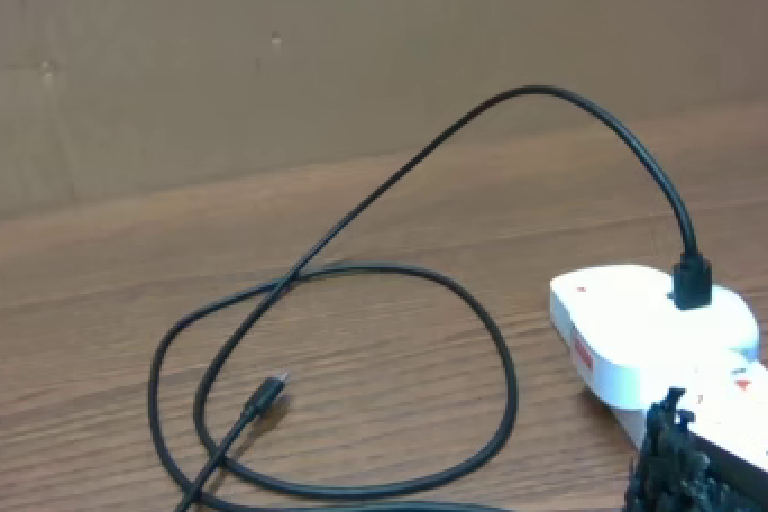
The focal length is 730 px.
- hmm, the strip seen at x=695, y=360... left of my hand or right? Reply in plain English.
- I'm going with right.
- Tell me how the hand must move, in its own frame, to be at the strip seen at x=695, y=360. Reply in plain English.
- You'd move 0.162 metres to the right, 0.109 metres down and 0.162 metres forward.
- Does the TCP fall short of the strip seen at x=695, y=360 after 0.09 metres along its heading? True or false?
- true
